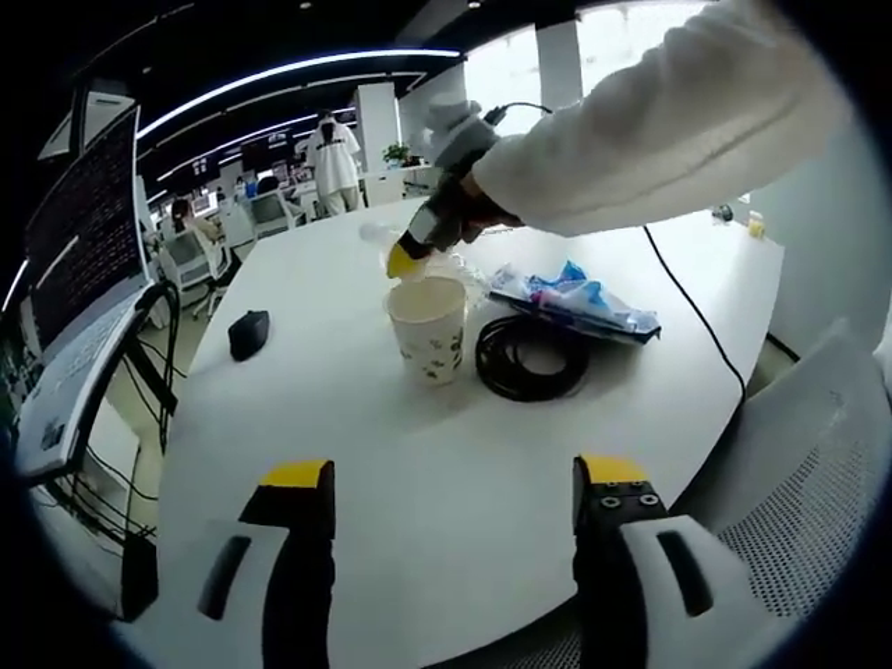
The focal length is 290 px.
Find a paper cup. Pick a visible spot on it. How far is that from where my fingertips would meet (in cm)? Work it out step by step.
Where the fingertips would meet: pixel (447, 444), depth ≈ 12.4 cm
Paper cup: pixel (425, 307), depth ≈ 27.0 cm
Forward = object depth - fingertip depth = 27.0 - 12.4 = 14.6 cm
Right of the fingertips ≈ -2.3 cm
Down from the fingertips ≈ -7.3 cm
Distance = √(forward² + right² + down²) = √(14.6² + (-2.3)² + (-7.3)²) = 16.5 cm
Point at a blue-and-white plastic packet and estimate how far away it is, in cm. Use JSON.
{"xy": [577, 303], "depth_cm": 24.5}
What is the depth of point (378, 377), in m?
0.282
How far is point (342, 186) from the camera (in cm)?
233.0
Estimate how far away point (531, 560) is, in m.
0.135
